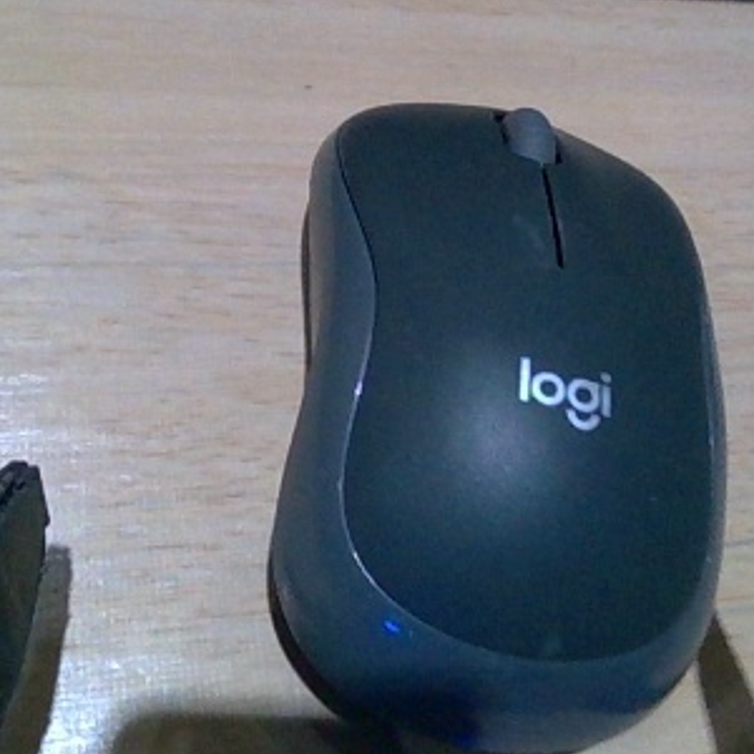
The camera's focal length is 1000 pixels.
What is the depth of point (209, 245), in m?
0.153
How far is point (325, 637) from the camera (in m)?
0.108
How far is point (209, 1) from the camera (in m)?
0.182
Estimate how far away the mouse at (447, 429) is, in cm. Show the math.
Actual size ~ 5.1 cm
Endpoints: (298, 413), (725, 459)
Size in pixels = sqrt((725 - 298)**2 + (459 - 413)**2) = 429 px
Distance from the camera = focal length * actual size / size in pixels = 1000 * 5.1 / 429 = 11.9 cm
